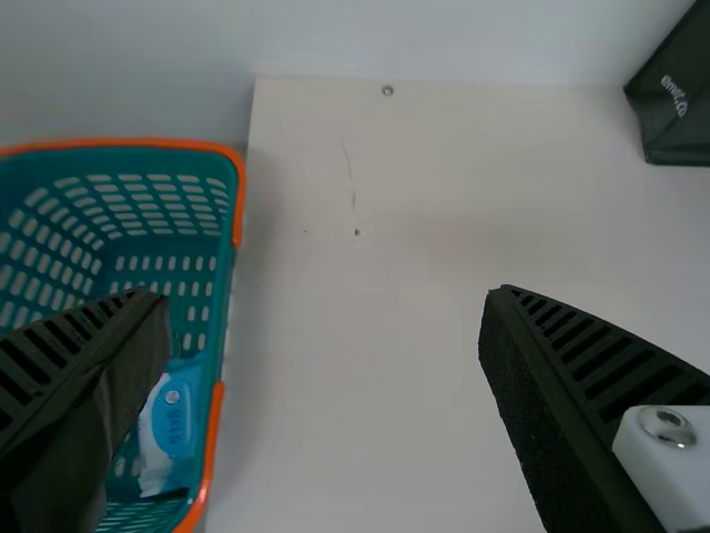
1. In this photo, does the teal basket located at 222,289 lie less than 15 centimeters from the point the shot was taken from?
1) No
2) Yes
1)
2. From the camera, how far is pixel 416,133?
1) 161.8 centimeters
2) 52.7 centimeters
3) 92.4 centimeters
2)
3. Give an estimate of the distance between pixel 175,119 and pixel 416,133.
1) 23.1 centimeters
2) 35.1 centimeters
3) 53.2 centimeters
2)
4. What distance is pixel 95,77 from the camera at?
1) 55.3 centimeters
2) 111.7 centimeters
1)
5. Nearer to camera: pixel 338,99, or pixel 557,244?
1) pixel 338,99
2) pixel 557,244
2)
6. Is the distance from the camera to pixel 262,156 smaller than the distance from the camera to pixel 665,448?
1) Yes
2) No
2)
7. Could you estimate how far pixel 175,119 is from the camera?
1) 33.3 centimeters
2) 217.9 centimeters
3) 62.2 centimeters
4) 116.5 centimeters
3)
